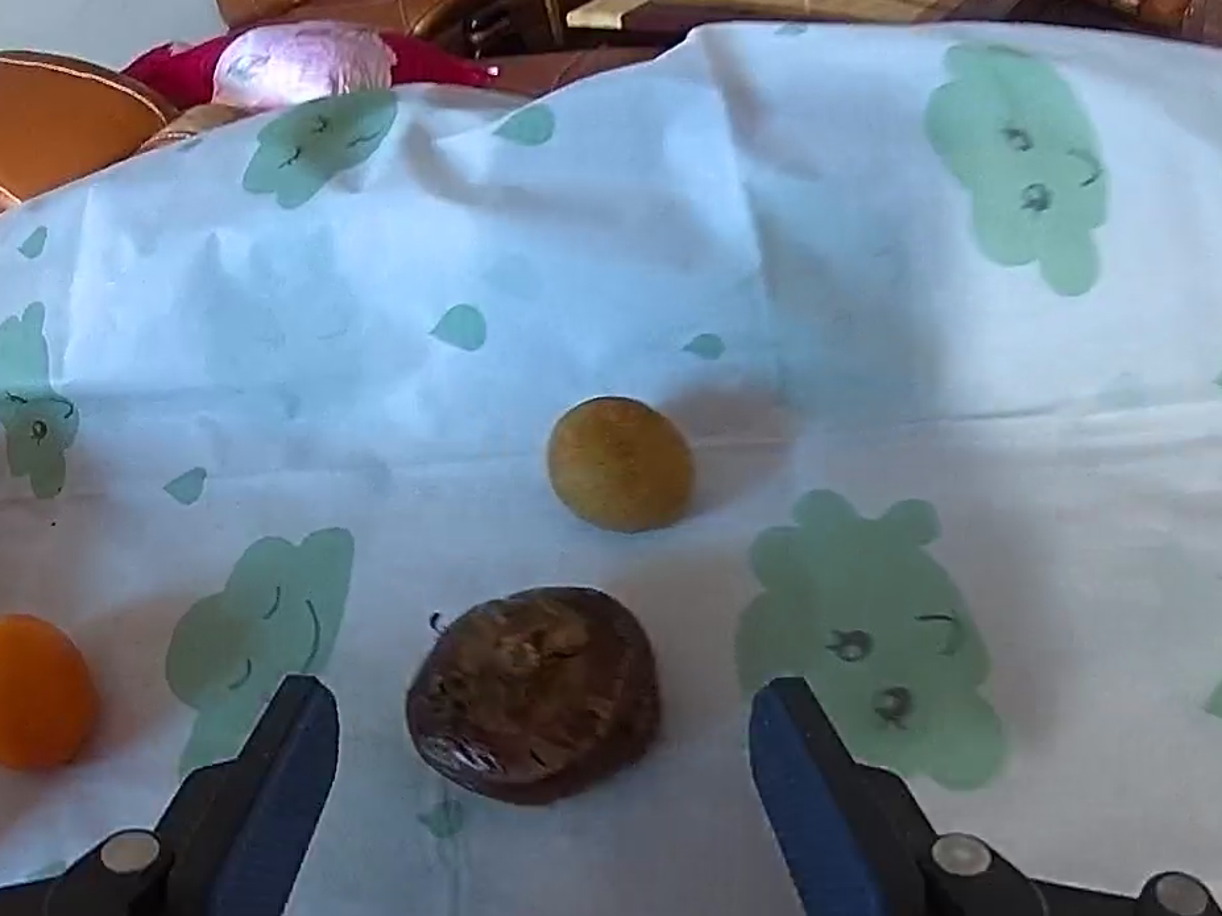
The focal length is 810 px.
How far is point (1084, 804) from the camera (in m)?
0.104
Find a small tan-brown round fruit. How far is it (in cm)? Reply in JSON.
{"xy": [613, 458], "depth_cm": 15.7}
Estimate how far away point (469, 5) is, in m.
1.763
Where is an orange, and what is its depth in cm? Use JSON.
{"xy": [20, 678], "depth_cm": 14.6}
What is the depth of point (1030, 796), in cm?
10.9
